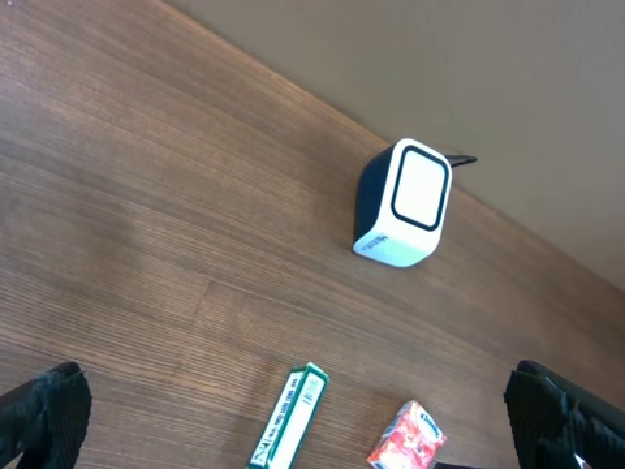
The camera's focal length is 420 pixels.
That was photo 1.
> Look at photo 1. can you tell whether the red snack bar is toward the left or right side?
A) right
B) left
A
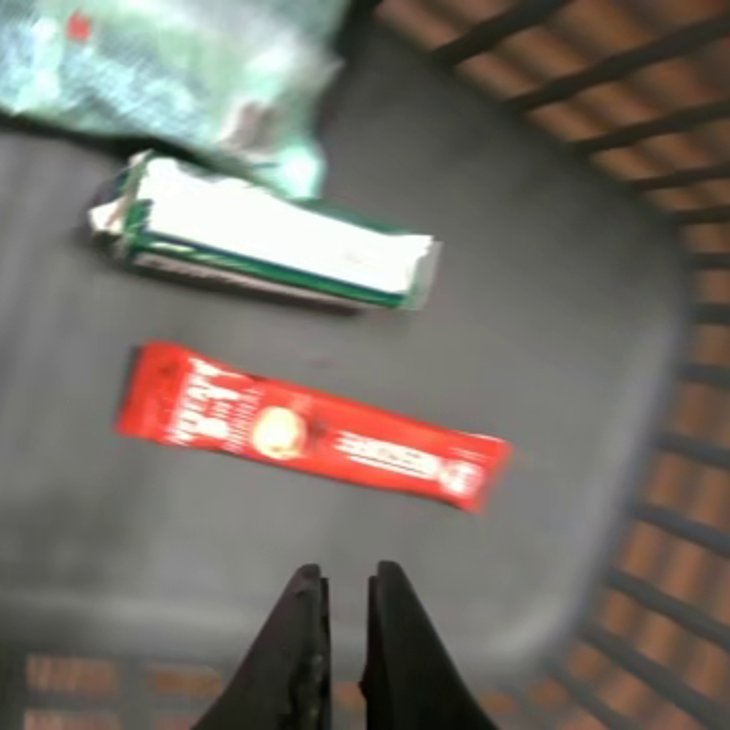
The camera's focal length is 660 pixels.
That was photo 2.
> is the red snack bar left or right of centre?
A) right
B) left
B
